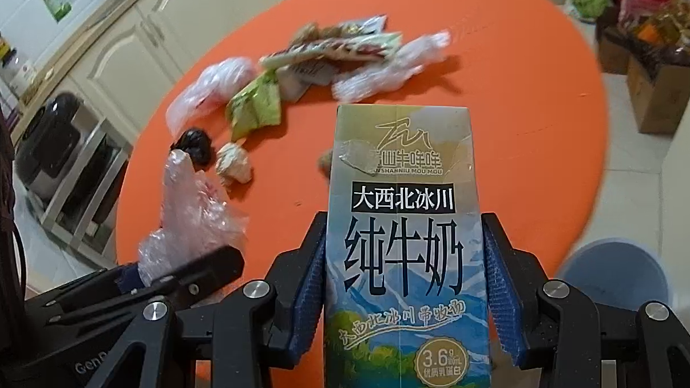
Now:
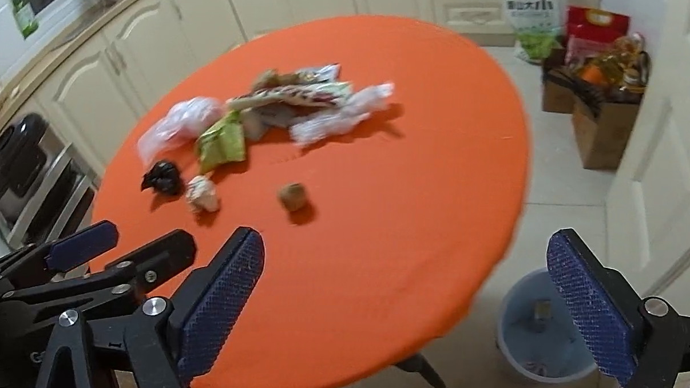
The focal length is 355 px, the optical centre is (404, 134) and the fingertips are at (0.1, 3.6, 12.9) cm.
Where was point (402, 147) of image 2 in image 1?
[462, 105]
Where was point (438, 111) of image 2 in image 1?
[498, 61]
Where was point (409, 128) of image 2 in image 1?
[469, 83]
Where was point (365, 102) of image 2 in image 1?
[417, 54]
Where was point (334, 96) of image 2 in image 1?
[382, 48]
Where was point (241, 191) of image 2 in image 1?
[277, 159]
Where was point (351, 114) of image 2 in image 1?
[402, 68]
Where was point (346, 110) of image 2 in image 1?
[396, 63]
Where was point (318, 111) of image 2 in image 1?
[364, 65]
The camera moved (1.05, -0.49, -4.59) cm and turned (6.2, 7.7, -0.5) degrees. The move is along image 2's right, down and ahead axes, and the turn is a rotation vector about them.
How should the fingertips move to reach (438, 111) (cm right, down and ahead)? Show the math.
In image 1: (498, 61)
Lens distortion: too large to triangulate
Estimated depth ≈ 36.7 cm
Right of the camera = (x - centre x) × depth / focal length = (438 - 404) × 36.7 / 355 = 3.5 cm
Down from the camera = (y - centre y) × depth / focal length = (111 - 134) × 36.7 / 355 = -2.4 cm
Offset = (right, down, depth) - fingertips = (3.5, -2.4, 36.7) - (0.1, 3.6, 12.9) = (3.4, -6.0, 23.8) cm
Would closing now pinch that exact spot? no
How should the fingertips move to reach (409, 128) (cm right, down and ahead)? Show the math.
In image 1: (469, 83)
Lens distortion: too large to triangulate
Estimated depth ≈ 35.5 cm
Right of the camera = (x - centre x) × depth / focal length = (409 - 404) × 35.5 / 355 = 0.5 cm
Down from the camera = (y - centre y) × depth / focal length = (128 - 134) × 35.5 / 355 = -0.6 cm
Offset = (right, down, depth) - fingertips = (0.5, -0.6, 35.5) - (0.1, 3.6, 12.9) = (0.4, -4.2, 22.6) cm
Would closing now pinch that exact spot? no
